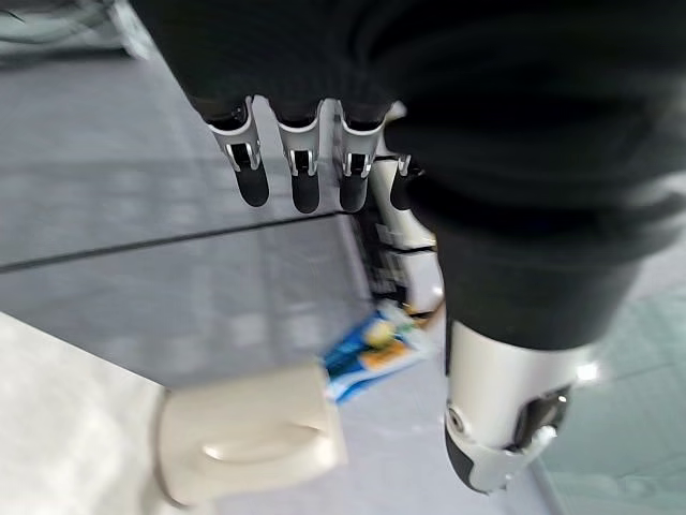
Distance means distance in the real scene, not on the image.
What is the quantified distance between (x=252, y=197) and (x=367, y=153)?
2.38 inches

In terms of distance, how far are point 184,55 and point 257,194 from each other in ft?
0.321

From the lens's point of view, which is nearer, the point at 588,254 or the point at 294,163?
the point at 588,254

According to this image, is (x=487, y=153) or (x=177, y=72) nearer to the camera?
(x=487, y=153)

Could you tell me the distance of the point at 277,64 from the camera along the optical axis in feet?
0.216

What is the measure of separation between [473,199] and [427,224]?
1.2 cm

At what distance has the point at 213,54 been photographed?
6.7cm

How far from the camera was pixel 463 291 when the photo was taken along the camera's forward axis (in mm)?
65

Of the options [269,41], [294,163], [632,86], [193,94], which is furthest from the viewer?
[294,163]

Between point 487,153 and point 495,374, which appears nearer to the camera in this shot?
point 487,153

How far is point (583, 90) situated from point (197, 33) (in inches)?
2.52

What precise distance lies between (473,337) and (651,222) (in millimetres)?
34

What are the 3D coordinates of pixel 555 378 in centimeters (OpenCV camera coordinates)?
(4.0, 2.0, 6.5)

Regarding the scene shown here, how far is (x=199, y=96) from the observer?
0.286 ft

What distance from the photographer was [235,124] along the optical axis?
12.9cm

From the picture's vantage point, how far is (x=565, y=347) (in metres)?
0.062

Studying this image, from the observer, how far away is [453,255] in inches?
2.46

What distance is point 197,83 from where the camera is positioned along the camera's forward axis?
0.080m

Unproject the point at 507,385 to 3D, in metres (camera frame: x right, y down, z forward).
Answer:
(0.032, 0.022, 0.069)

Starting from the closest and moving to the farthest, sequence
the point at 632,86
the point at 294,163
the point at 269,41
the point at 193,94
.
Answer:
the point at 632,86, the point at 269,41, the point at 193,94, the point at 294,163

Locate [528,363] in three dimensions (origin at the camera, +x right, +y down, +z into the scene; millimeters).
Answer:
(34, 17, 65)

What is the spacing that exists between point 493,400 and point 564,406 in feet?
0.048

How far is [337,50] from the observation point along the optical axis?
5.4 centimetres
